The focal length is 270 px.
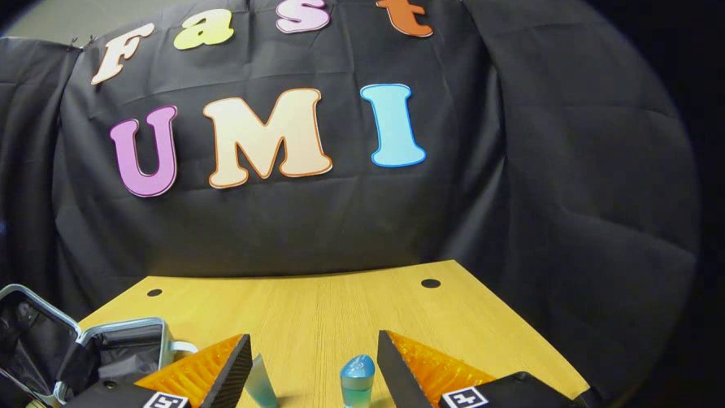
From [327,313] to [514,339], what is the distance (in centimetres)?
44.2

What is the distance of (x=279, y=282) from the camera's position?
734 millimetres

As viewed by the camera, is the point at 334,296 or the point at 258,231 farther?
the point at 258,231

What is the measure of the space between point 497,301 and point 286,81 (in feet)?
3.011

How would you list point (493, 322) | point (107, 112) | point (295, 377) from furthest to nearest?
point (107, 112)
point (493, 322)
point (295, 377)

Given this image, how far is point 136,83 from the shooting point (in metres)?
0.587

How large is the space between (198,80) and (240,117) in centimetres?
24.5

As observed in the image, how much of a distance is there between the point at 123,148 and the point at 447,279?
3.847 feet

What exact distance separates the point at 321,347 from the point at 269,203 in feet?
1.575

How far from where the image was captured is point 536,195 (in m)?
0.758

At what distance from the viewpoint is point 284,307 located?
23.30 inches

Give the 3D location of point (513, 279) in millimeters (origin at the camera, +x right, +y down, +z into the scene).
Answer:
(594, 299, 844)

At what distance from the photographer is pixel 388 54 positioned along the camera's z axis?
76.0cm

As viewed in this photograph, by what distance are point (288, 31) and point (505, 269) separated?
124.8cm

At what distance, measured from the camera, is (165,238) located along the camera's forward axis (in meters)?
0.687

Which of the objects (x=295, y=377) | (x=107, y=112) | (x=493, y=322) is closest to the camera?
(x=295, y=377)

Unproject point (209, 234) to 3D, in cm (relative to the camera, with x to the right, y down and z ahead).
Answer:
(-47.6, 10.3, 71.4)

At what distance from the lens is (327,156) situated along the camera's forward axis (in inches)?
29.54

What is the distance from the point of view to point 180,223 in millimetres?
689

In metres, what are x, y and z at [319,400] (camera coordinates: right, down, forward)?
(-0.050, 0.346, 0.296)

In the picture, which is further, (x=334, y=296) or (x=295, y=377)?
(x=334, y=296)

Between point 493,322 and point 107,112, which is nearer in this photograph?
point 493,322

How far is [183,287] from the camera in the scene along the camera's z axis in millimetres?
665
